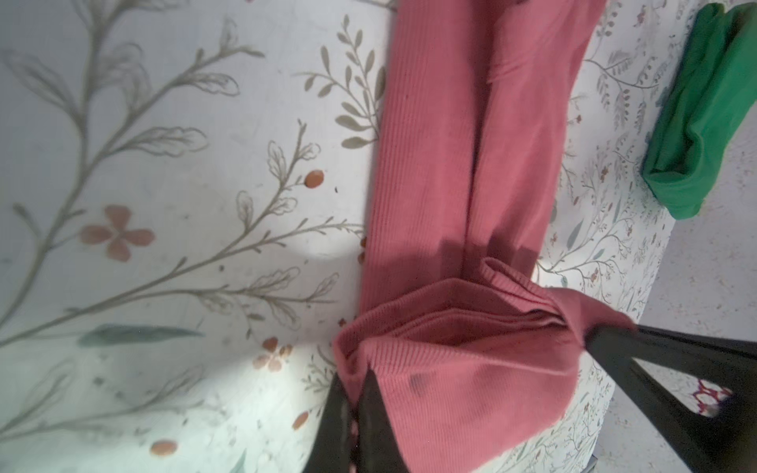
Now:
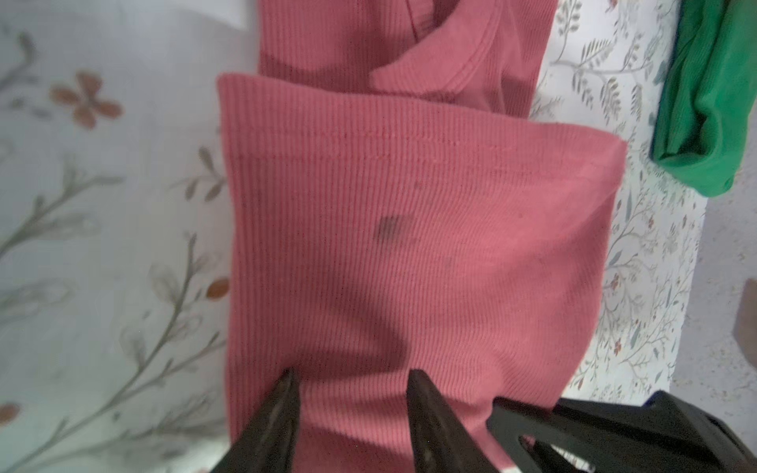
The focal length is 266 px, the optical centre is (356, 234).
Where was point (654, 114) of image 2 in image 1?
[650, 133]
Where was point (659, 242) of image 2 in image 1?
[632, 251]
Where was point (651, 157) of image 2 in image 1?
[641, 172]
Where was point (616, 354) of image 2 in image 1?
hidden
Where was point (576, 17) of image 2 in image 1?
[611, 24]
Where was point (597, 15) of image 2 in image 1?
[627, 28]
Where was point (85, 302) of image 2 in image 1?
[217, 157]
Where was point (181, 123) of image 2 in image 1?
[313, 20]
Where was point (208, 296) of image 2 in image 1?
[305, 183]
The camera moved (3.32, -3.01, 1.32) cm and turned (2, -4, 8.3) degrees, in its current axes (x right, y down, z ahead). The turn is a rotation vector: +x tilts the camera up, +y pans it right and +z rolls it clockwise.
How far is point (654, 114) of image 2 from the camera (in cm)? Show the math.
Match in image 1: (650, 133)
Lens distortion: small
Corrected for the turn = (650, 133) rotated by (-2, 4, -8.3) degrees = (670, 90)
Disparity in y = 90 - 114 = -24 px
Pixels from centre = 90 - 234 = -144 px
Depth = (focal length * move down - pixels from centre * move ahead) / disparity = (266 * (-3.01) - (-144) * 1.32) / (-24) = (-800.66 - (-190.08)) / (-24) = -610.58 / (-24) = 25.4 cm
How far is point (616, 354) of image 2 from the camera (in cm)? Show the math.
Match in image 1: hidden, so can't triangulate
Estimated depth: about 27.0 cm
